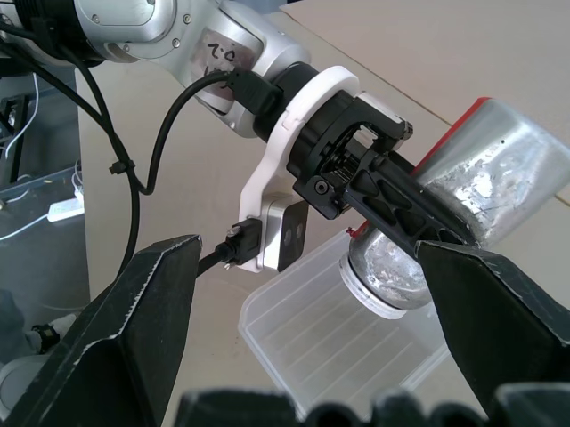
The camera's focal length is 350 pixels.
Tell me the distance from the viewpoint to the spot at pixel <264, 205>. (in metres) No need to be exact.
0.18 metres
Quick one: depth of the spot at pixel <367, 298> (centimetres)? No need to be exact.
17 centimetres
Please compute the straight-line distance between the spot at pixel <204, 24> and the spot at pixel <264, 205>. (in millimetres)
98 millimetres
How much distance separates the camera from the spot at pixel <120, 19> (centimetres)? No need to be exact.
18 centimetres
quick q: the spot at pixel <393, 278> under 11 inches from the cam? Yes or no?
Yes
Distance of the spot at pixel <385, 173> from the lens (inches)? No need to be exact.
6 inches
